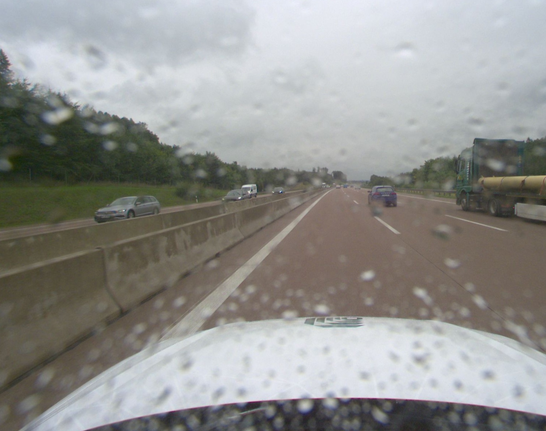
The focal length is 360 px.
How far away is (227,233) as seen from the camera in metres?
9.54

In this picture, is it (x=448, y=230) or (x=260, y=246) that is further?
(x=448, y=230)

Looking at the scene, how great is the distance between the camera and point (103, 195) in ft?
154

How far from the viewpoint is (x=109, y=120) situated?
230ft

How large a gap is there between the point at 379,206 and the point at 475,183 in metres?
8.04

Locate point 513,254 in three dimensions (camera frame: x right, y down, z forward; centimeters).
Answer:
(520, 84, 703)

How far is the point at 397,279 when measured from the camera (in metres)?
5.49

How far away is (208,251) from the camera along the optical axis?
25.8ft

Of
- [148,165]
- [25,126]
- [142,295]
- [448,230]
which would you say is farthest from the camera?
[148,165]

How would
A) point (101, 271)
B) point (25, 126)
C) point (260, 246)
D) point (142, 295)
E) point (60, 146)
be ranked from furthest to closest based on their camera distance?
point (60, 146) > point (25, 126) > point (260, 246) > point (142, 295) > point (101, 271)

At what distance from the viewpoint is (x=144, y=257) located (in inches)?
221

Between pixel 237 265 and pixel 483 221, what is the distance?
10.6m

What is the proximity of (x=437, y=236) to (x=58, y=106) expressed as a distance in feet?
166

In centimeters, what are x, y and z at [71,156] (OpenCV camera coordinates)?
(-2459, -756, 4877)

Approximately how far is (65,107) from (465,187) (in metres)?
49.4

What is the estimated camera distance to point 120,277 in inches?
198

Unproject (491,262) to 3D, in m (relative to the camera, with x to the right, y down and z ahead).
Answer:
(4.25, 0.92, 6.41)

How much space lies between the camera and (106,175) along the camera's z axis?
183 feet

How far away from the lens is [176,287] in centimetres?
590

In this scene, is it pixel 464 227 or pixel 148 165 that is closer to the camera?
pixel 464 227

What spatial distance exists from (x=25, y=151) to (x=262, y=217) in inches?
1500

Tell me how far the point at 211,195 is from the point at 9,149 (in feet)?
128

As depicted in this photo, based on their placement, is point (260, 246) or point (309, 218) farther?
point (309, 218)
